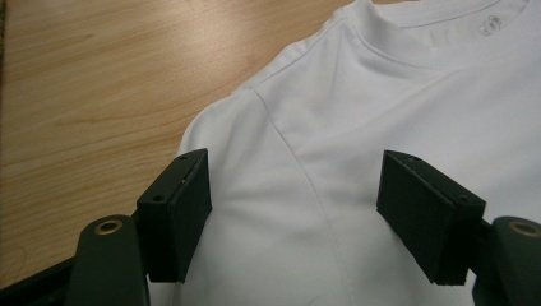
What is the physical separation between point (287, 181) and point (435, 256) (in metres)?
0.05

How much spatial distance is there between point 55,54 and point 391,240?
0.606ft

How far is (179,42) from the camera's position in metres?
0.15

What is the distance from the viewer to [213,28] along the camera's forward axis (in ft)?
0.52

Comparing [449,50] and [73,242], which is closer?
[73,242]

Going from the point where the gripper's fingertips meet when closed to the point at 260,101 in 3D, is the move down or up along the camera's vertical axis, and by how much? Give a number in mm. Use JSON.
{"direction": "up", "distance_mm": 29}

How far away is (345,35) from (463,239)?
11.6 cm

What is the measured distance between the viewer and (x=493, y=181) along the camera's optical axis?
11.2 cm

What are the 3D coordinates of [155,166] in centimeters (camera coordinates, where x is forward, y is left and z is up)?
(11.4, 4.8, -0.5)

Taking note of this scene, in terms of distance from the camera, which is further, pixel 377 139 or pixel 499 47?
pixel 499 47

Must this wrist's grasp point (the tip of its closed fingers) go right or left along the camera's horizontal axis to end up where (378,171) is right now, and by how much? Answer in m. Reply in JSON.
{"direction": "right", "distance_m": 0.029}

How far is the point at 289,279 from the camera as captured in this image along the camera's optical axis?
83mm

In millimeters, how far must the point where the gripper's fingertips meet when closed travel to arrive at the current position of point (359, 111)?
37

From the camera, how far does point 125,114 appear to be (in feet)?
0.42

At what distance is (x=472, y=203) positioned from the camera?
0.203 feet

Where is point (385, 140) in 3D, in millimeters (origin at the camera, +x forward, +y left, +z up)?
(105, -44, 5)

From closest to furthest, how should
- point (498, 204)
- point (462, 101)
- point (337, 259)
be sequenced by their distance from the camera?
point (337, 259)
point (498, 204)
point (462, 101)

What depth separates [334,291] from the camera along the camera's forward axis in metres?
0.08

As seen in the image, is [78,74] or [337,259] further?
[78,74]

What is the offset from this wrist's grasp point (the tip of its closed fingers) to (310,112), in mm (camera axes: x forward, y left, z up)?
(0, -7, 24)

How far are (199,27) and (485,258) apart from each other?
0.17 meters

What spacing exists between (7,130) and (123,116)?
0.05m

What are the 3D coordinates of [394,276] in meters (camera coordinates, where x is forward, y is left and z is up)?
(0.084, -0.038, -0.037)

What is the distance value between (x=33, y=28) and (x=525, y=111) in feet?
0.87

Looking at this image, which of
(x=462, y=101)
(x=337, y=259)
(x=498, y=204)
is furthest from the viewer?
(x=462, y=101)

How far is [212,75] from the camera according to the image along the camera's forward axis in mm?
141

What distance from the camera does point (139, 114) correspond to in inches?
5.04
